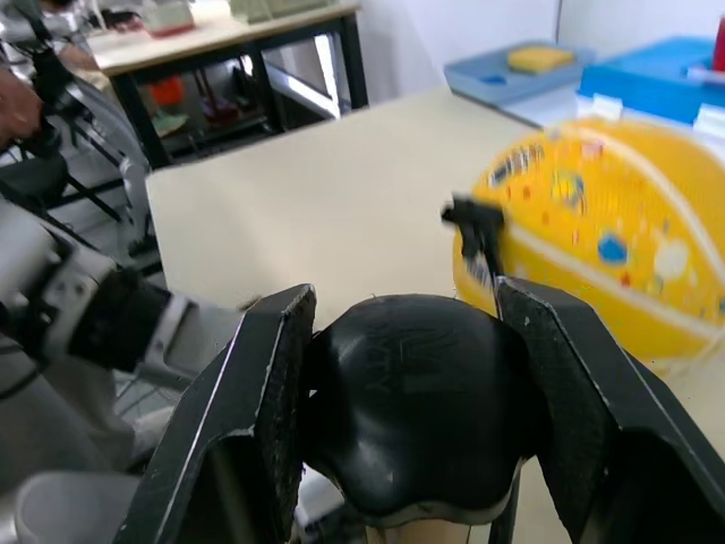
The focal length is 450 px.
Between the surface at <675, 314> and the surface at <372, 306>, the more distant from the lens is the surface at <675, 314>.
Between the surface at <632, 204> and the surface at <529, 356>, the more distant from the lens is the surface at <632, 204>.
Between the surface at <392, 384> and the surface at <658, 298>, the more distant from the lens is the surface at <658, 298>.
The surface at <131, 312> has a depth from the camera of 26.0 centimetres.
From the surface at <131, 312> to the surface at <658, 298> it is 28.4 centimetres.
